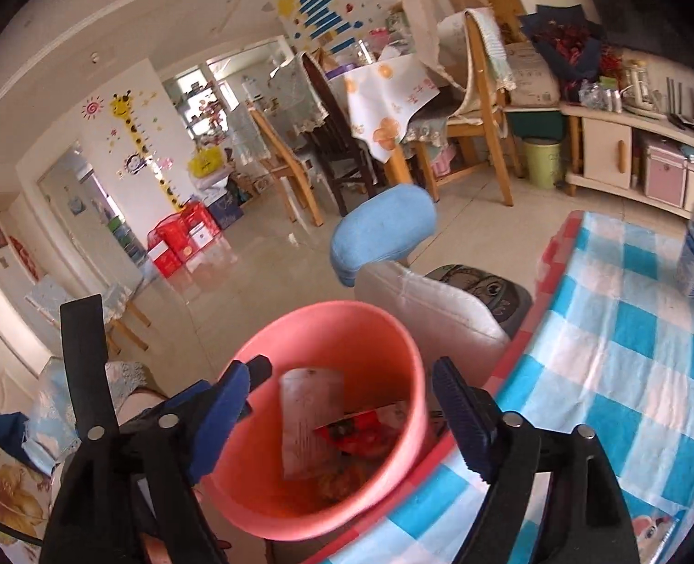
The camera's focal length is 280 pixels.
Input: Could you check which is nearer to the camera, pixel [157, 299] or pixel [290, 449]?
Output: Pixel [290, 449] is closer to the camera.
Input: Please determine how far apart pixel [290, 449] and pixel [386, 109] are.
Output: It comes to 116 centimeters.
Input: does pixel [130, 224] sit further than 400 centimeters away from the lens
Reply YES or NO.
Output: NO
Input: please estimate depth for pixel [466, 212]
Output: It's roughly 123 centimeters from the lens.
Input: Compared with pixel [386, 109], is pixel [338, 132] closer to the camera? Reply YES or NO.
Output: NO
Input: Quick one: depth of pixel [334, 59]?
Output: The camera is 104 centimeters from pixel [334, 59].
